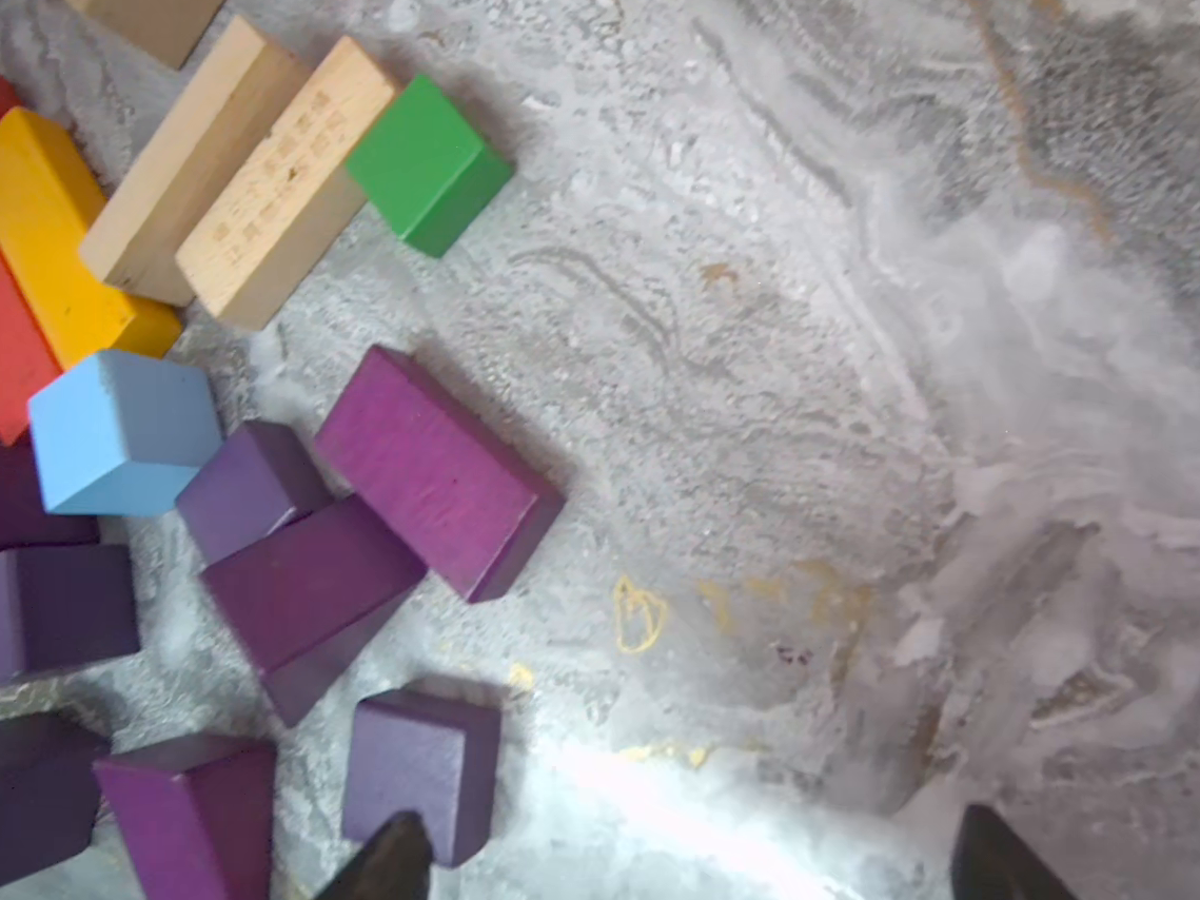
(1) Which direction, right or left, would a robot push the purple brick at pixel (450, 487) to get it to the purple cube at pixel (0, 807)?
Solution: left
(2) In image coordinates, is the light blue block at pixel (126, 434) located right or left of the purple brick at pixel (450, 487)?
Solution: left
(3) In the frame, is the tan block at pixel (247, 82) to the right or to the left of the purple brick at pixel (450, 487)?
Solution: left
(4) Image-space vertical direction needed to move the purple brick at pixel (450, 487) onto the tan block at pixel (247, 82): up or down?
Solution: up
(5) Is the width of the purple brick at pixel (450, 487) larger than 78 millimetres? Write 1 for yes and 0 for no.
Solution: 0
